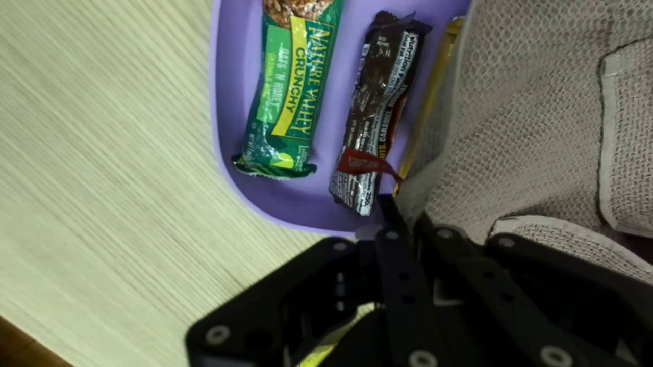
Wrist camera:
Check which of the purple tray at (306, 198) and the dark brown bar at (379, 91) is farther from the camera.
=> The purple tray.
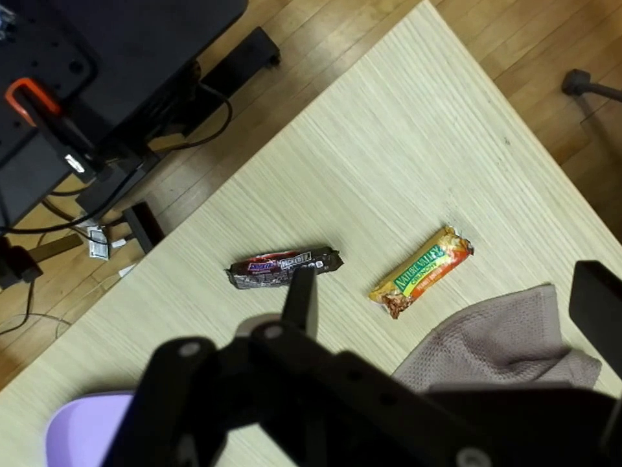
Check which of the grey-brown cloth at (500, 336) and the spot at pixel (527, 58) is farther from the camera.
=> The spot at pixel (527, 58).
